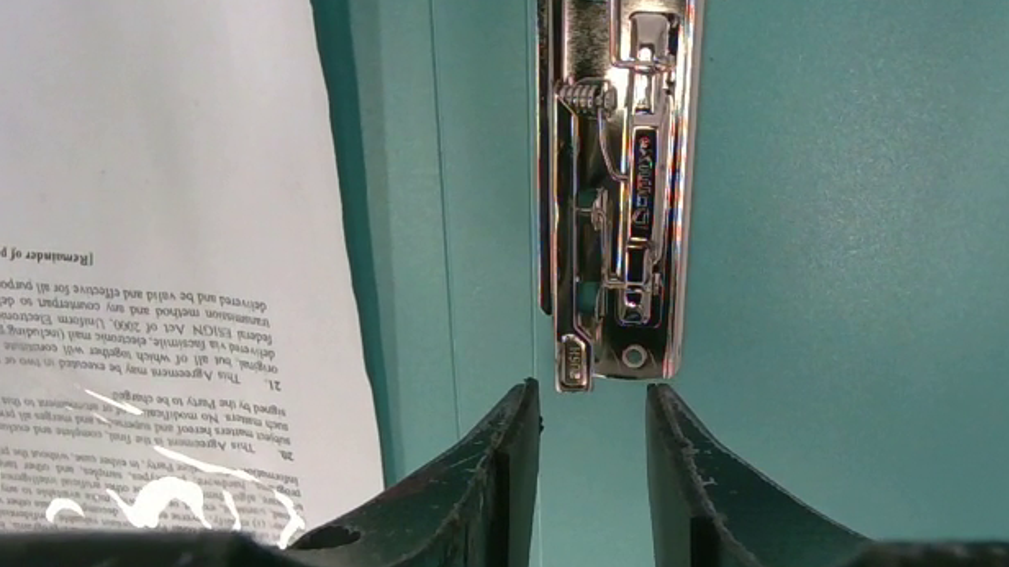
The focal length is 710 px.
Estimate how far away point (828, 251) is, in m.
0.162
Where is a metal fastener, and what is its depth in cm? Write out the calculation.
Location: (623, 164)
Edge pixels: (538, 159), (693, 159)
Apparent size = 693 - 538 = 155 px
Physical size ~ 3.4 cm
Distance = focal length * physical size / apparent size = 710 * 3.4 / 155 = 15.6 cm
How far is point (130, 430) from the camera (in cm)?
19.3
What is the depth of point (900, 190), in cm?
15.6
